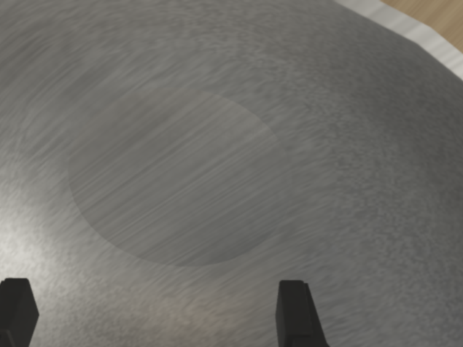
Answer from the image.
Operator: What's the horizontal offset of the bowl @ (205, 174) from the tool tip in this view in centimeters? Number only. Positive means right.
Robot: 1.3
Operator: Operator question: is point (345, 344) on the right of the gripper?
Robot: Yes
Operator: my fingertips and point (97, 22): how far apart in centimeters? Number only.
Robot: 7.5
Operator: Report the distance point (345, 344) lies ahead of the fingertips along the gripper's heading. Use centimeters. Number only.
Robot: 2.2
